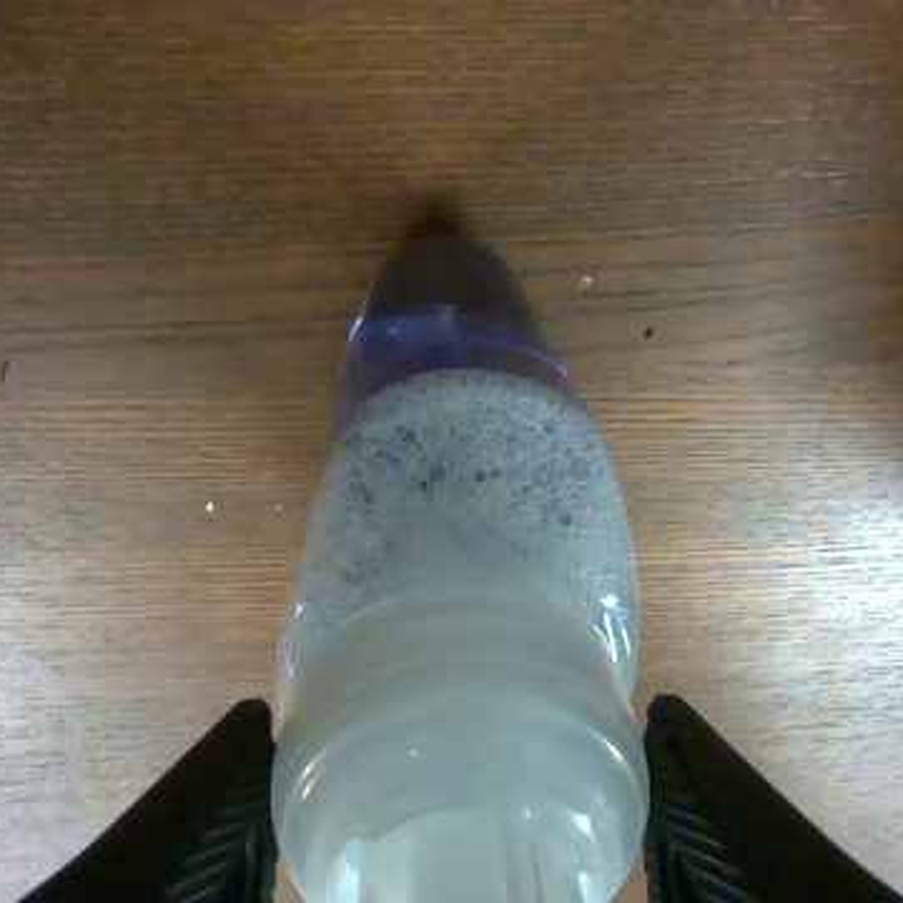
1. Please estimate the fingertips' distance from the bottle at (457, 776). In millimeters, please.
19 millimeters
